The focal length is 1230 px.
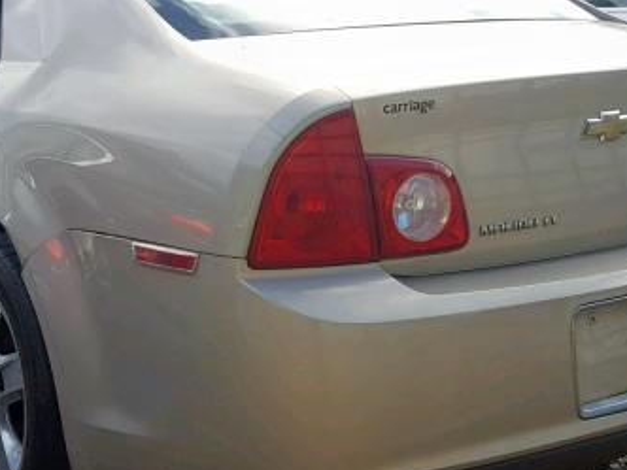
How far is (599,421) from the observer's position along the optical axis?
2500 mm

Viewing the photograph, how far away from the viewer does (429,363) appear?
2286 mm

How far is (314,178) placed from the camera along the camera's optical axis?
2.28 meters

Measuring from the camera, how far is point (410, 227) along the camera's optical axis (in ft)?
7.71

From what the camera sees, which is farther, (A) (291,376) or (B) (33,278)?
(B) (33,278)

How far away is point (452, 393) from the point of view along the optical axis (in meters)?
2.31

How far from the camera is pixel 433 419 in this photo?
2310 millimetres

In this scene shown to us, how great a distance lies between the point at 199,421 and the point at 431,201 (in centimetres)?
61

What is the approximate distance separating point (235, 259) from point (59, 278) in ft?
1.63

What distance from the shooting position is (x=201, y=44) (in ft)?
8.64

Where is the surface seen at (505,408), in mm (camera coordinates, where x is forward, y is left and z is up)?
(2372, -363, -329)

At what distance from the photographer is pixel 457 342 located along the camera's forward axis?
7.56ft

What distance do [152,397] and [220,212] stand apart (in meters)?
0.42

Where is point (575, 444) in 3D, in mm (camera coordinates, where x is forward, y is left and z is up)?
(2472, -515, -412)

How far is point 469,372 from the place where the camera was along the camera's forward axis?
232 cm

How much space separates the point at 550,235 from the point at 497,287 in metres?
0.20

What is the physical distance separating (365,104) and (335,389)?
1.74 ft

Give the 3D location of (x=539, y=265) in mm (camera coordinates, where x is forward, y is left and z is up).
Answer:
(2485, -450, -60)

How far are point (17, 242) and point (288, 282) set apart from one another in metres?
0.75
